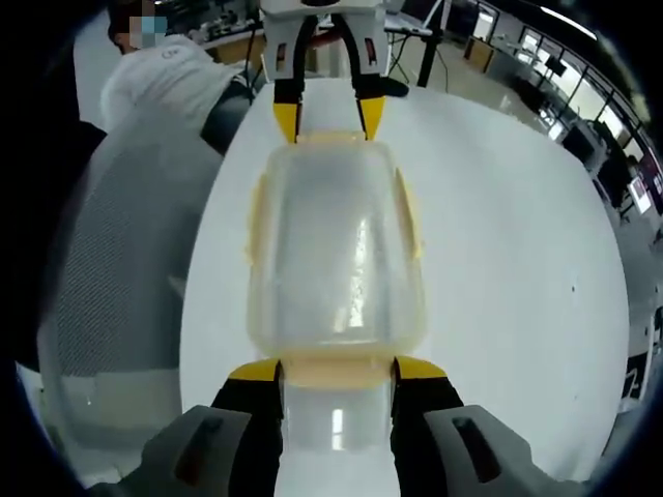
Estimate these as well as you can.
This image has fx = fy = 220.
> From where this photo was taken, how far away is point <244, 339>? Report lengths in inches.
7.7 in
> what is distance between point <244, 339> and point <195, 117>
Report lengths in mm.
718 mm
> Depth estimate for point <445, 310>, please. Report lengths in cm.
20.7 cm
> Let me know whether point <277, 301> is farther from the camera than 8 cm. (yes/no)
Yes
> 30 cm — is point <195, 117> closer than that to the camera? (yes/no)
No
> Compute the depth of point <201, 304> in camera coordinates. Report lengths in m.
0.207 m
